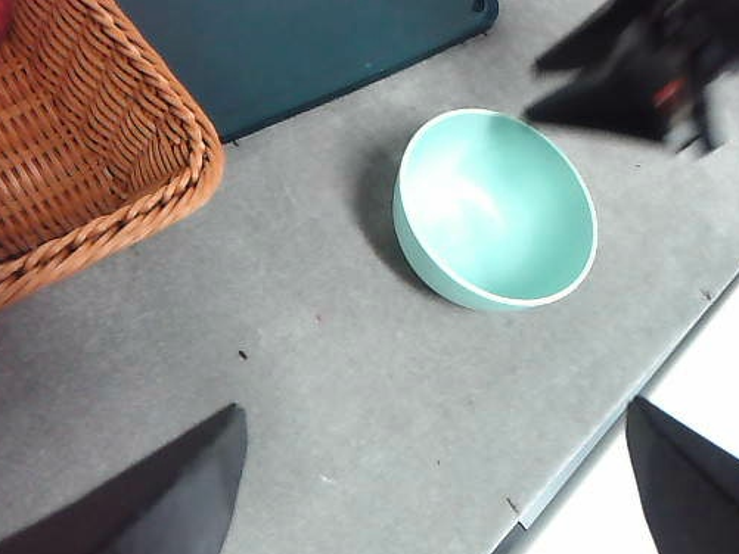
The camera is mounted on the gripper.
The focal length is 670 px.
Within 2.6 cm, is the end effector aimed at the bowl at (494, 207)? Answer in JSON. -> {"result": false}
